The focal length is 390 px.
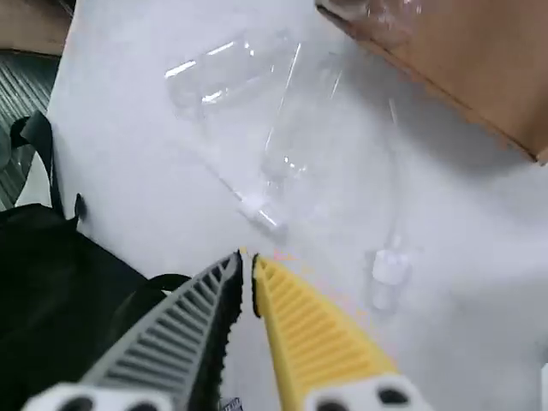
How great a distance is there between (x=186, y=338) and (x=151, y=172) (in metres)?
0.340

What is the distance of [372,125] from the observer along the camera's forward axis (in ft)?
0.916

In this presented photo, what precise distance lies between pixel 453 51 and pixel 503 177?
0.085 m

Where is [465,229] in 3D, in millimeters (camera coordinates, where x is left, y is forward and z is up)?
(-125, 254, -16)

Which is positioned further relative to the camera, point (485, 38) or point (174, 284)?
point (174, 284)

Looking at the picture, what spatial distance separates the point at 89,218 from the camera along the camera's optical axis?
47.6 centimetres

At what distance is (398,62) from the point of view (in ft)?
0.868

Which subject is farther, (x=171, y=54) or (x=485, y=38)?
(x=171, y=54)

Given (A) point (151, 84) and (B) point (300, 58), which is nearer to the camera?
(B) point (300, 58)

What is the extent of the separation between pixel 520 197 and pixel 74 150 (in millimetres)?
465

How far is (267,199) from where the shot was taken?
335mm

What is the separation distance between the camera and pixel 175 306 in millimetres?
101

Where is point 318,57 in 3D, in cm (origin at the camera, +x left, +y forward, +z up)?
(-3.3, 29.4, 11.2)

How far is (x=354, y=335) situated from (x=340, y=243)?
209mm

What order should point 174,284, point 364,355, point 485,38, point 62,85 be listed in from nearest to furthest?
point 364,355, point 485,38, point 174,284, point 62,85

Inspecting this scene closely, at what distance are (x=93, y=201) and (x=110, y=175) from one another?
4.9cm

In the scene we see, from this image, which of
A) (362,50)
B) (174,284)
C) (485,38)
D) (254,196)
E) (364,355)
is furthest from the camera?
(174,284)

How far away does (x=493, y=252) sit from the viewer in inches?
9.71

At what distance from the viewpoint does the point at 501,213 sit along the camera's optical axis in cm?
24.2

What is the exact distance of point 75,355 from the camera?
0.371m

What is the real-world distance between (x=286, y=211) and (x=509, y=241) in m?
0.161

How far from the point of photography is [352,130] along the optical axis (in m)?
0.287

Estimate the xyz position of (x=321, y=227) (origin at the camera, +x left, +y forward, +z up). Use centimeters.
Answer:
(-3.7, 31.0, -1.7)
